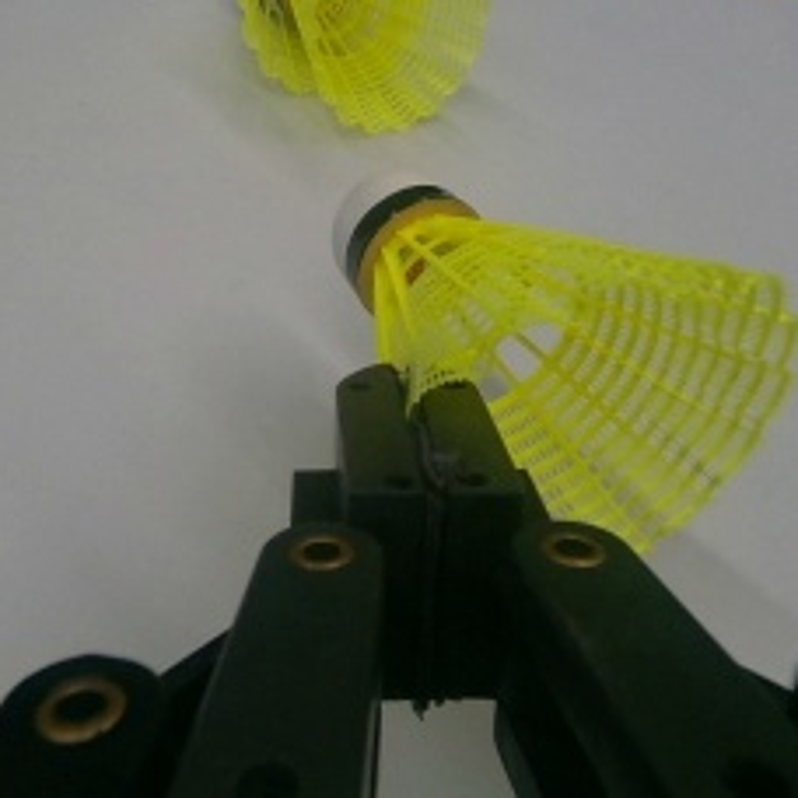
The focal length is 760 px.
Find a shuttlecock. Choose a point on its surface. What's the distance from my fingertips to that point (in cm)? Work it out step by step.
Where the fingertips would meet: pixel (394, 422), depth ≈ 11.2 cm
Shuttlecock: pixel (365, 26), depth ≈ 25.5 cm
Ahead = object depth − fingertip depth = 25.5 − 11.2 = 14.3 cm
Right of the fingertips ≈ 0.2 cm
Down from the fingertips ≈ -12.4 cm
Total distance = √(ahead² + right² + down²) = √(14.3² + 0.2² + (-12.4)²) = 18.9 cm
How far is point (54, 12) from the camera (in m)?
0.27
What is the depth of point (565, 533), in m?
0.07
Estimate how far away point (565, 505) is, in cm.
14.2
